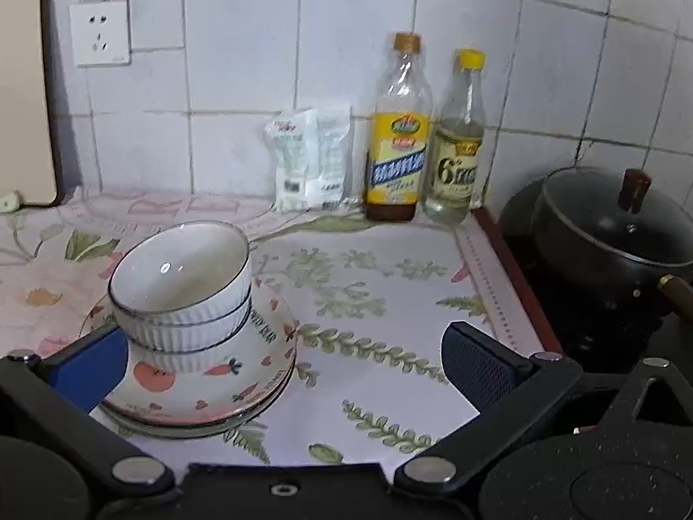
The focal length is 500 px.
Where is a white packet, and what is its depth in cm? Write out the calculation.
Location: (307, 144)
Edge pixels: (305, 109), (315, 208)
Span in pixels = √((315 − 305)² + (208 − 109)²) = 100 px
True span ≈ 13.6 cm
Distance from the camera = focal length × true span / span in pixels = 500 × 13.6 / 100 = 68.0 cm
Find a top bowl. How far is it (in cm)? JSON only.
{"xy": [185, 276], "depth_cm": 43.0}
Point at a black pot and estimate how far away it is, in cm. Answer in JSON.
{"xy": [582, 240], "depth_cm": 49.6}
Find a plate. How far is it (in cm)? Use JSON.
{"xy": [149, 399], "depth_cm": 39.4}
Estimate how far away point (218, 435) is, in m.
0.39
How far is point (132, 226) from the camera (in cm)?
66.2
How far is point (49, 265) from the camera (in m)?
0.58
